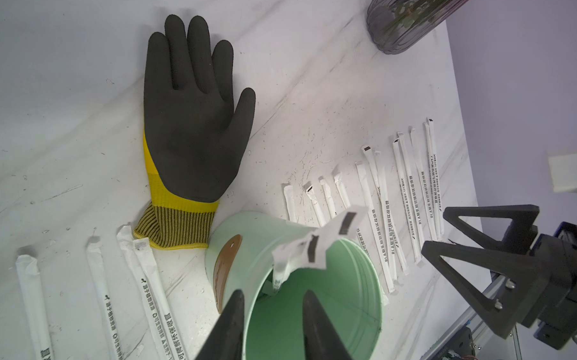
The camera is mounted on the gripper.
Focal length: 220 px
Between point (424, 90) and point (219, 17), the one that lies farther from the camera is point (424, 90).
As far as I can tell, point (283, 175) is 11.9 inches from the camera.
The estimated depth of point (264, 8) from the camera is 11.6 inches.
